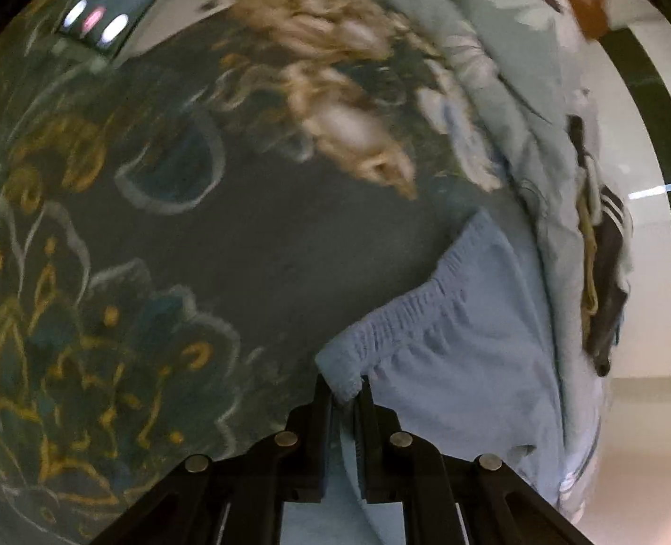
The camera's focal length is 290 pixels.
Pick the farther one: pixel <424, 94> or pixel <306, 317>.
pixel <424, 94>
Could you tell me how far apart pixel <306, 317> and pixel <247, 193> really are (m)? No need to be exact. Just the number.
0.07
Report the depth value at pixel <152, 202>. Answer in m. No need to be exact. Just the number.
0.11
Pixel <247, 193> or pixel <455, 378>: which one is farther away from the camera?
pixel <455, 378>
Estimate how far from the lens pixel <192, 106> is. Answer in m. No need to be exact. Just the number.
0.12
